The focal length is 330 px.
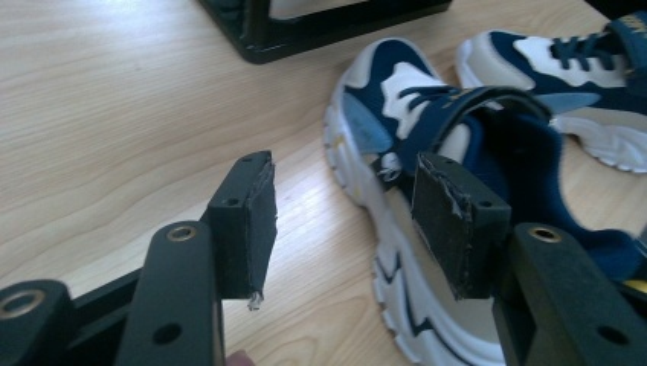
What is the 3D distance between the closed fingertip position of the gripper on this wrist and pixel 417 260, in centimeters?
7.0

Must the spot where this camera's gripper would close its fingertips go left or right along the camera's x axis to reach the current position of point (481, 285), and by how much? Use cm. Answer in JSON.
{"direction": "right", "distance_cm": 2.7}

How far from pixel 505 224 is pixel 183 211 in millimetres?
164

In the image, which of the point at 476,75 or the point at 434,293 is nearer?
the point at 434,293

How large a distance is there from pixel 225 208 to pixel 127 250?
0.408 feet

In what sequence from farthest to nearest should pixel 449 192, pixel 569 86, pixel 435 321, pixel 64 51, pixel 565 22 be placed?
1. pixel 565 22
2. pixel 569 86
3. pixel 64 51
4. pixel 435 321
5. pixel 449 192

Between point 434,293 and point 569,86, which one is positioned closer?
point 434,293

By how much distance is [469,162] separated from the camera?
0.14 meters

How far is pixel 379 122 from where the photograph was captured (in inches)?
7.54

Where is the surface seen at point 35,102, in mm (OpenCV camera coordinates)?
(-170, -48, 194)

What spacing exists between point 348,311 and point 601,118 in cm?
27.0

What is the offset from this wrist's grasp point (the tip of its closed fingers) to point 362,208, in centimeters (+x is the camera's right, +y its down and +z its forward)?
(1.6, 1.4, 10.6)

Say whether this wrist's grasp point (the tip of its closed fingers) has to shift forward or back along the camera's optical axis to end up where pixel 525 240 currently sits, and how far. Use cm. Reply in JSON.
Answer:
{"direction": "back", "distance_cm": 4.6}

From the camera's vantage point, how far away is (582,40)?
27.0 cm

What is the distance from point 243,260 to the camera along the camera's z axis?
7.8 centimetres

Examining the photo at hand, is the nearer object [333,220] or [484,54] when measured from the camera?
[333,220]

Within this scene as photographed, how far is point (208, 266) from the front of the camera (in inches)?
2.53

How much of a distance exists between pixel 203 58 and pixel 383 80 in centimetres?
13.4

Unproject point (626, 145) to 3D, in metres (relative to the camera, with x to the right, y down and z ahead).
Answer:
(0.266, -0.033, 0.289)

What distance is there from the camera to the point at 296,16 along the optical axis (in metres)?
0.30

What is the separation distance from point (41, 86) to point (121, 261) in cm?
12.6

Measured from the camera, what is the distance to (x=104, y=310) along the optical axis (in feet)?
0.21

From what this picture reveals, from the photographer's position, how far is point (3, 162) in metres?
0.17

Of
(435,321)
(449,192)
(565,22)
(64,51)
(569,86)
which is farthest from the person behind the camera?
(565,22)

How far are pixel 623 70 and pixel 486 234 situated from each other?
0.28m

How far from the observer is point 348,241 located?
203 mm

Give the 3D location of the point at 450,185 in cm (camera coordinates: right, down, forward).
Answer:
(3.2, 0.0, 8.3)
